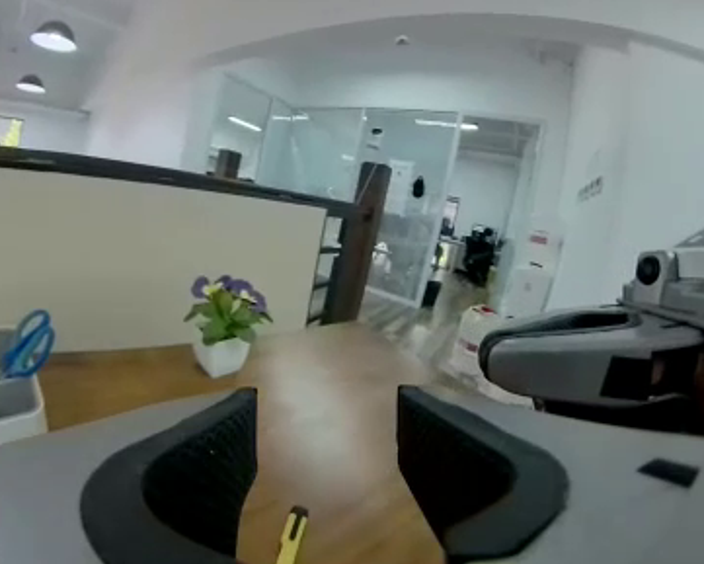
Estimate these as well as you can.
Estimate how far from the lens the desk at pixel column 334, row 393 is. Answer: about 45.0 cm
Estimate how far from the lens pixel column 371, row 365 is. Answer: about 55.5 cm
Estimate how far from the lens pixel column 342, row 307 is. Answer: about 179.3 cm
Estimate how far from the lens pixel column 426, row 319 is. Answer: about 333.3 cm
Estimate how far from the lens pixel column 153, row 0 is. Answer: about 244.6 cm
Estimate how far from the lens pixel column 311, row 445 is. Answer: about 33.7 cm
